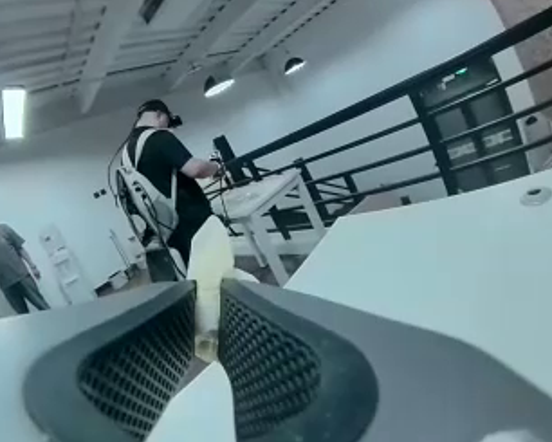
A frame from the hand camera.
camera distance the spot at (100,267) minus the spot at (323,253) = 2.74 m
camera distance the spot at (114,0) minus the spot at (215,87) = -1.78 m
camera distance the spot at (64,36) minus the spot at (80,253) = -1.55 m
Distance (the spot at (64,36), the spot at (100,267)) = 3.06 m
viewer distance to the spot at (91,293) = 3.30 m
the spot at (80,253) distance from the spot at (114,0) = 3.23 m
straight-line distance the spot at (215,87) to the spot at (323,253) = 3.38 m
